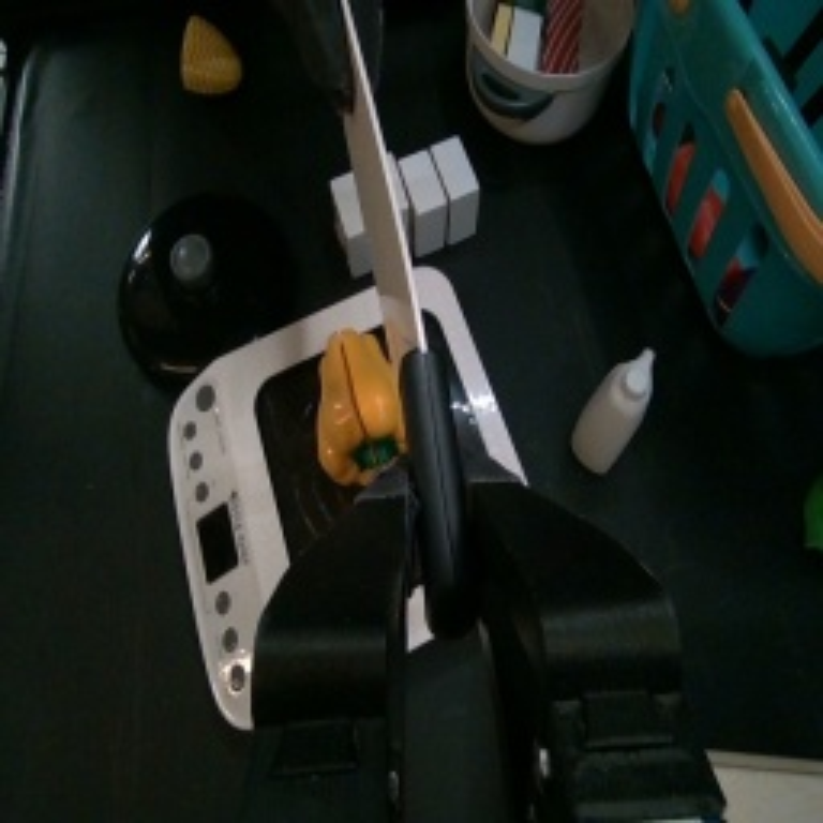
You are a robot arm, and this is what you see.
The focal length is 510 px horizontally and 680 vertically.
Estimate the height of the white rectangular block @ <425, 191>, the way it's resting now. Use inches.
I'd say 1.3 inches.
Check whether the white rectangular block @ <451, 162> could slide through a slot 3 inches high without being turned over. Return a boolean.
True
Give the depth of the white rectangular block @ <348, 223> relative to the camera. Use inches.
12.6 inches or so.
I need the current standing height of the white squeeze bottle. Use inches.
It's 2.6 inches tall.
